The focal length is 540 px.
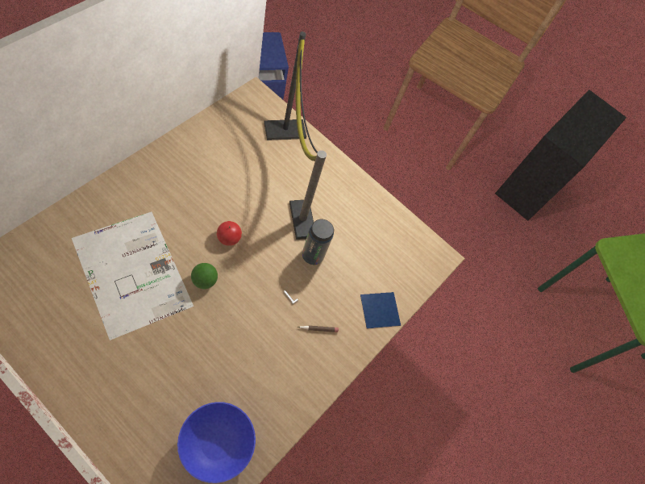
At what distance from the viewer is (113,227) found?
4.657 ft

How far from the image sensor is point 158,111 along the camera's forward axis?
1.484 meters

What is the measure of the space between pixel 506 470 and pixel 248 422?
1.352 m

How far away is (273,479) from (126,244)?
105.9cm

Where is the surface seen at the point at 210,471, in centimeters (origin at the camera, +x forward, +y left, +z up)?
(118.1, 24.4, -50.1)

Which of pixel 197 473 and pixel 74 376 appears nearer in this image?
pixel 197 473

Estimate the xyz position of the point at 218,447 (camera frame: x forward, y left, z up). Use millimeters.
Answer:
(1218, 234, -463)

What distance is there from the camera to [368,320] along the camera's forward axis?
1.425 m

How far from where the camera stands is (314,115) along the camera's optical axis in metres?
2.747

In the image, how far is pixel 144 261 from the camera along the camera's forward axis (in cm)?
139.1

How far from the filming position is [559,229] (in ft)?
8.840

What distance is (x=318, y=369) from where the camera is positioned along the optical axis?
1345mm

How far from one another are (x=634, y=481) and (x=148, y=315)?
2.039 meters

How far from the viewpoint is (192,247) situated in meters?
1.434

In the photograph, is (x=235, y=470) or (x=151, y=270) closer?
(x=235, y=470)

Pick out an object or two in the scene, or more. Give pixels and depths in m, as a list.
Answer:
- jar [318,241]: 1.354 m
- bowl [216,442]: 1.222 m
- ball [204,276]: 1.335 m
- marker [320,328]: 1.381 m

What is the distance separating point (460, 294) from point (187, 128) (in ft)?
4.692

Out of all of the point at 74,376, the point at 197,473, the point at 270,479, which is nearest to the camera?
the point at 197,473
